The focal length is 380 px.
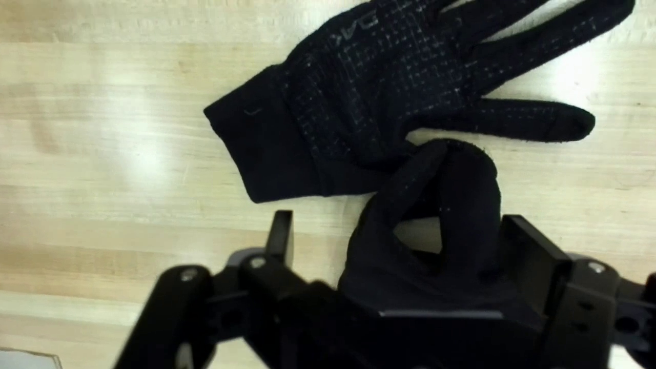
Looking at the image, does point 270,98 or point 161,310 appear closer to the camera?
point 161,310

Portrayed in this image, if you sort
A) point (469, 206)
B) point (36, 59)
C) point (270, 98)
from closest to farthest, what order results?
point (469, 206) < point (270, 98) < point (36, 59)

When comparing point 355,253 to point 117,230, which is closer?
point 355,253

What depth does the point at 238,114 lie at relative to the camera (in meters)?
0.231

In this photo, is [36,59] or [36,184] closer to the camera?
[36,59]

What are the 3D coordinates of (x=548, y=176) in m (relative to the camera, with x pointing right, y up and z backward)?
(0.137, 0.005, -0.235)

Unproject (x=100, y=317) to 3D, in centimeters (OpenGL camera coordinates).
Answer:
(-20.4, -11.9, -33.8)

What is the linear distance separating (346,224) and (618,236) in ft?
0.579

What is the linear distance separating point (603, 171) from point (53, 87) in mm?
363

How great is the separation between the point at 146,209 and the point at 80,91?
0.093m

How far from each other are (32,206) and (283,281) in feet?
0.984

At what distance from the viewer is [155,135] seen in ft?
0.863

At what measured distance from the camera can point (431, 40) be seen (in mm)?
196

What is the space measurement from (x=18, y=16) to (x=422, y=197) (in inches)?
11.19

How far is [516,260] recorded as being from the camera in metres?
0.146

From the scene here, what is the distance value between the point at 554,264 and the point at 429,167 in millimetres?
99

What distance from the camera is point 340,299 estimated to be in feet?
0.298

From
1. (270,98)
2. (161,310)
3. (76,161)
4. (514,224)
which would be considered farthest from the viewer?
(76,161)

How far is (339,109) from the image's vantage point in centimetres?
21.5

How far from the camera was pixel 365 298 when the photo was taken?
9.13 inches

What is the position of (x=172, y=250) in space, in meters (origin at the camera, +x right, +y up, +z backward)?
(-0.124, -0.053, -0.299)

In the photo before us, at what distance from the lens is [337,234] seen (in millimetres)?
273

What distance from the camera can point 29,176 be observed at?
0.291 metres
